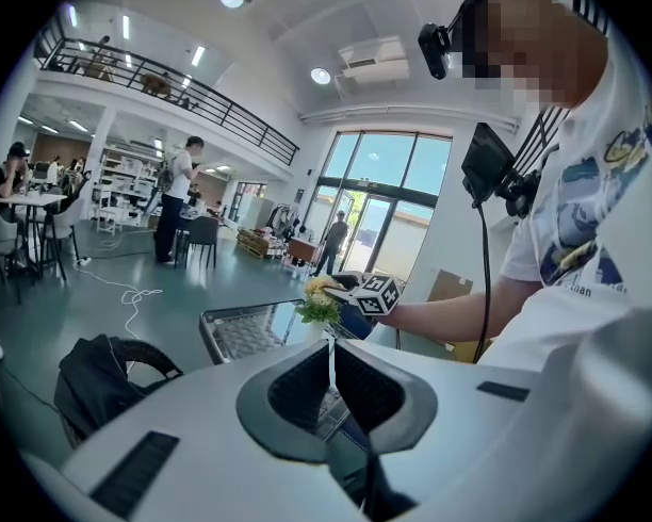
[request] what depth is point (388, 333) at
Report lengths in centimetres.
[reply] 237.6 centimetres.
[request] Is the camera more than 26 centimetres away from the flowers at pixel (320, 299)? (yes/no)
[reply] Yes.
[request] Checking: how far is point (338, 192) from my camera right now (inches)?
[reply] 171.2 inches.
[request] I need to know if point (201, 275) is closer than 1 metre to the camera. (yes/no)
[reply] No.
